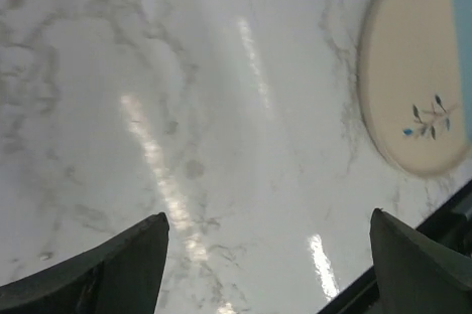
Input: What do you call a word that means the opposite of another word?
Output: An antonym
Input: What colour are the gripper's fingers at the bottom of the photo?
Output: The gripper's fingers are black.
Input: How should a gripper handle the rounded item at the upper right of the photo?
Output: Grip it gently by its rim and keep it level, in case it is breakable.
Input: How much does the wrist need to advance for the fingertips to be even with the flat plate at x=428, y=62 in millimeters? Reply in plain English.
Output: The fingertips would come level with the flat plate at x=428, y=62 after a forward move of 242 mm.
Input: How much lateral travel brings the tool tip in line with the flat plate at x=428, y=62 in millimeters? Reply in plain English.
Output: The off-center distance of the flat plate at x=428, y=62 from the gripper centerline is 152 mm to the right.
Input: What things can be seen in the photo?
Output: Marbled surface, decorated plate-like object, dark gripper fingers
